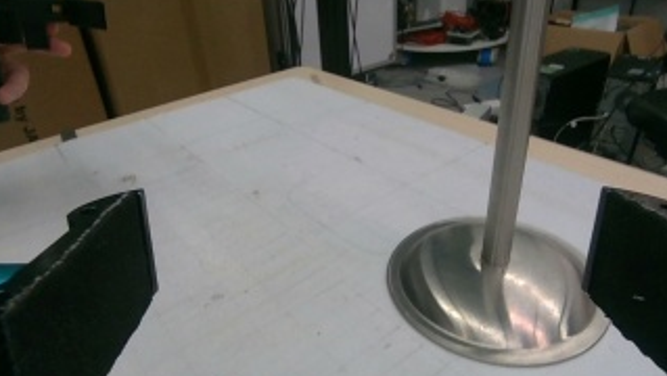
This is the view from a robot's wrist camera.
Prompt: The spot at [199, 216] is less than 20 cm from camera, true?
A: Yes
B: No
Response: B

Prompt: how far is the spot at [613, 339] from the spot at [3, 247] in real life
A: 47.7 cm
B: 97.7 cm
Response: A

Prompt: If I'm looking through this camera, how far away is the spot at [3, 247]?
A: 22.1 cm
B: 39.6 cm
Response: B

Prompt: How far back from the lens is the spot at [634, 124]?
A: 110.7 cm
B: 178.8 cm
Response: A

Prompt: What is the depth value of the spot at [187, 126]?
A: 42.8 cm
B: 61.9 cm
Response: B

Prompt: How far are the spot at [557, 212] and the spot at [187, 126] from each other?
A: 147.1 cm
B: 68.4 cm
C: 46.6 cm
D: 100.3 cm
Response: C

